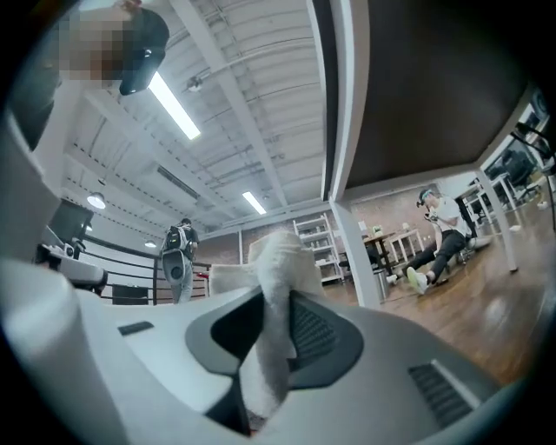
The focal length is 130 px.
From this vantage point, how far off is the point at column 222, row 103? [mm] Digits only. 1600
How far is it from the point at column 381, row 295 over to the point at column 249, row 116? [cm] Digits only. 285.4
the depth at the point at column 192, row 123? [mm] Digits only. 1378
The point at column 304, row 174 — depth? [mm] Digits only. 3536
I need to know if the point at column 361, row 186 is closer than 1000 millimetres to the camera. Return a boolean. true
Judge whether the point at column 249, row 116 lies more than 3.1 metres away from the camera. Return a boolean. false
